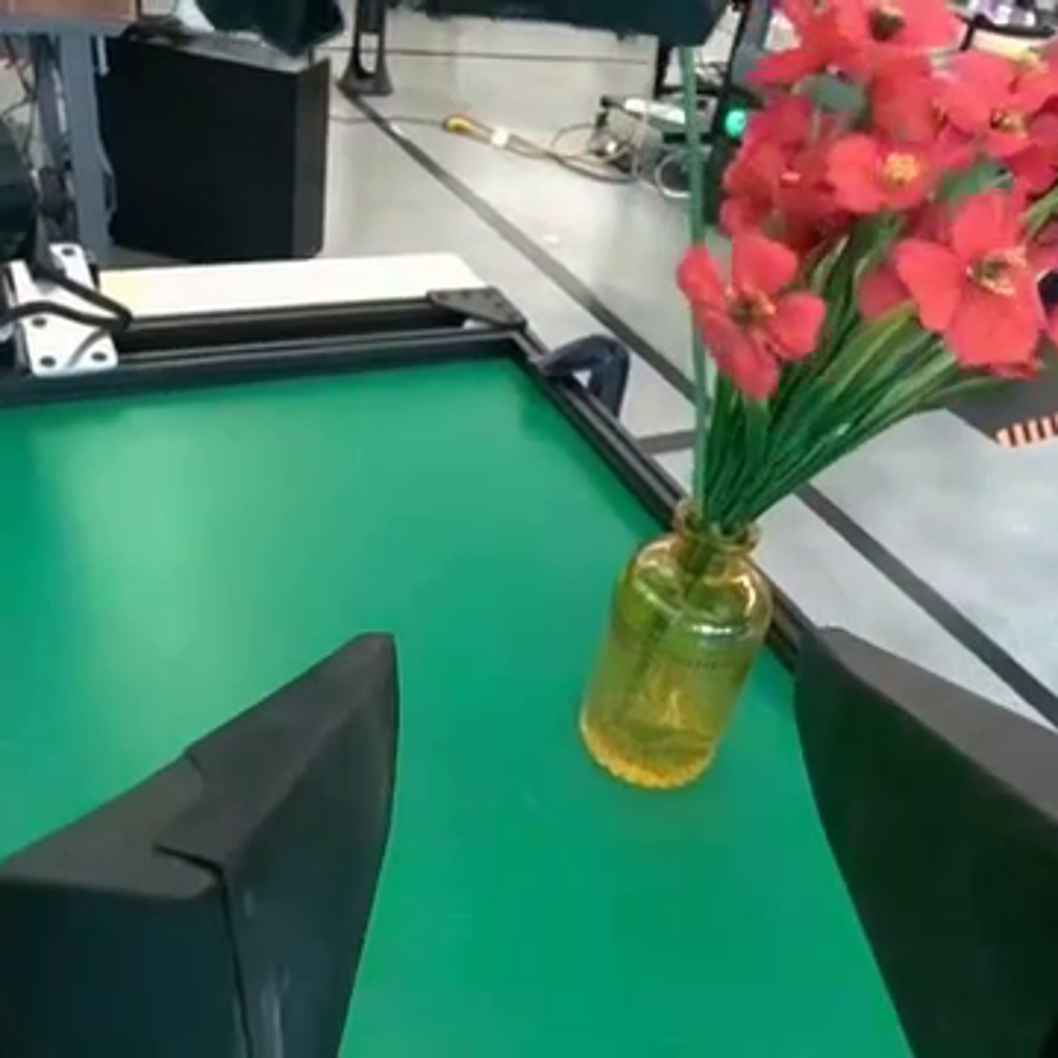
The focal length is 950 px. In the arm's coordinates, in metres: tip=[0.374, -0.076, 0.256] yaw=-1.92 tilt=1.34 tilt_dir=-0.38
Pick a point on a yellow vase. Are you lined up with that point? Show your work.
Yellow vase: pixel (674, 677)
Where the gripper would land if lowered vertically: below the picture
Offset right in the picture ≈ 0.088 m
Offset up in the picture ≈ 0.209 m
Picture right, in the arm's axes = (cos(yaw), sin(yaw)) = (cos(-1.92), sin(-1.92)) = (-0.342, -0.940)
Picture up, in the arm's axes = (-sin(yaw), cos(yaw)) = (0.940, -0.342)
Move = offset right × picture right + offset up × picture up = 0.088 × (-0.342, -0.940) + 0.209 × (0.940, -0.342) = (0.166, -0.154) m
New position = tip + move = (0.374, -0.076) + (0.166, -0.154) = (0.540, -0.230) m
Length of the move = √(0.166² + (-0.154)²) = 0.226 m
Lined up (within 0.02 m)? 0.226 ≥ 0.02, so no
